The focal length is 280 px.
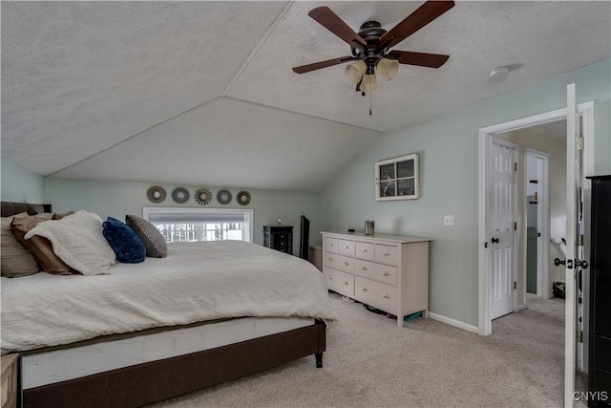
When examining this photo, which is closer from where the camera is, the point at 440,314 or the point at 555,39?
the point at 555,39

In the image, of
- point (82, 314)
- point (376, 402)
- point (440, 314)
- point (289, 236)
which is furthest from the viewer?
point (289, 236)

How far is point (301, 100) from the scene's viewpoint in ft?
9.45

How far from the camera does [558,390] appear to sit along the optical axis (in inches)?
74.3

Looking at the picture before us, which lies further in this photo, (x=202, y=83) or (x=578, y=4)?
(x=202, y=83)

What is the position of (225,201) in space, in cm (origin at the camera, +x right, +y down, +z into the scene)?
(-131, -5, 459)

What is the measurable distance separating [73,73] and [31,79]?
0.21 metres

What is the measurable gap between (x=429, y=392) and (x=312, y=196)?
3878 millimetres

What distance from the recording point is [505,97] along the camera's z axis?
2.67m

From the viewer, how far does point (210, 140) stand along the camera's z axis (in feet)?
11.4

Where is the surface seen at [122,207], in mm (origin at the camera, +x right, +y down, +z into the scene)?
(-2541, 53, 3896)

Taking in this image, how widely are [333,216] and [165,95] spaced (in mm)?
3381

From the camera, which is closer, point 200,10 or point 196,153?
point 200,10

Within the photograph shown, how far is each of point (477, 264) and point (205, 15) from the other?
123 inches

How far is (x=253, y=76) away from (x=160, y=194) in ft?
8.53

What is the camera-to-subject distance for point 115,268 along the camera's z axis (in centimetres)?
182

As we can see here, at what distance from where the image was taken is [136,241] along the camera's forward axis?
202 cm

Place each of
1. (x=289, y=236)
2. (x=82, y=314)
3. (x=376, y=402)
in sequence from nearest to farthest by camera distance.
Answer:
(x=82, y=314), (x=376, y=402), (x=289, y=236)

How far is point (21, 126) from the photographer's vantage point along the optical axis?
2.06 m

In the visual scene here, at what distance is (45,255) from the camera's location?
161 cm

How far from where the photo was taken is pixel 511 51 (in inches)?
78.4

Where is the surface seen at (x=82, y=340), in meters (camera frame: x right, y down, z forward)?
(-1.17, 0.72, 1.47)

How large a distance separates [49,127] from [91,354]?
183 centimetres
